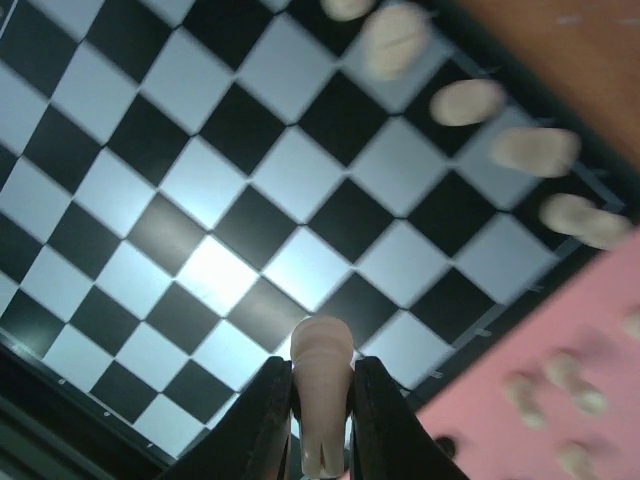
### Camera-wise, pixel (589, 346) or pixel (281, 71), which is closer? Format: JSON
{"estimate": "pixel (281, 71)"}

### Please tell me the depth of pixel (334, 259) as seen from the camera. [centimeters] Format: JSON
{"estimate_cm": 18.4}

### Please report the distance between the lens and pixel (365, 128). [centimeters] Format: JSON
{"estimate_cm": 16.6}

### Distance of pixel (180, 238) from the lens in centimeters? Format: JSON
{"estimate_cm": 18.9}

